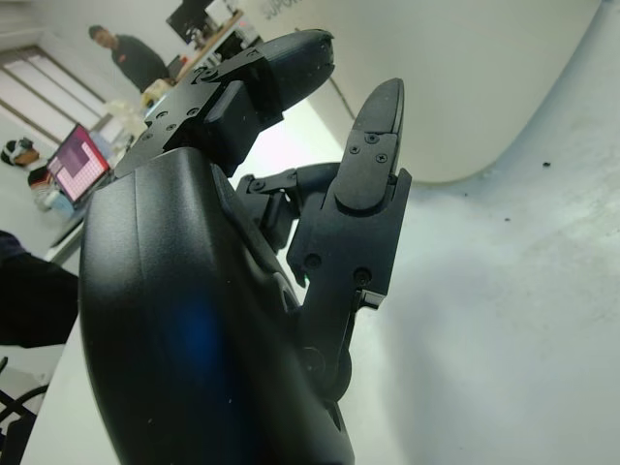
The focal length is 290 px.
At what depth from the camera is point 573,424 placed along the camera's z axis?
9.3 centimetres

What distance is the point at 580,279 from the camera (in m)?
0.115

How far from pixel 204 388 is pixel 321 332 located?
0.092 ft

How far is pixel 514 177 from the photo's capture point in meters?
0.160

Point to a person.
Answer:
(131, 60)

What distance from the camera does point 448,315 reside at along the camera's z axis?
14.0 centimetres

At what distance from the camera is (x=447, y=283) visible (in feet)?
0.492

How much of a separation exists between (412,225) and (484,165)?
0.055 meters

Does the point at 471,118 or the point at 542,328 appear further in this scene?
the point at 471,118

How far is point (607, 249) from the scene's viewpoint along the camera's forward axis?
0.114 meters

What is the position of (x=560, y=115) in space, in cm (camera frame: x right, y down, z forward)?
(15.0, -6.4, 16.4)

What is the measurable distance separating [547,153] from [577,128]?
0.067 ft

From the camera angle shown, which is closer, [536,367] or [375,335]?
[536,367]

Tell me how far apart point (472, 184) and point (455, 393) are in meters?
0.118

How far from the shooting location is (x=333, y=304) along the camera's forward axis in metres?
0.069

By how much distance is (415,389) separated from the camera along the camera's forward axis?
0.130m

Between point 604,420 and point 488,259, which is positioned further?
point 488,259

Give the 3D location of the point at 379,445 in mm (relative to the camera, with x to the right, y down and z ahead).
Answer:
(34, 97, 127)
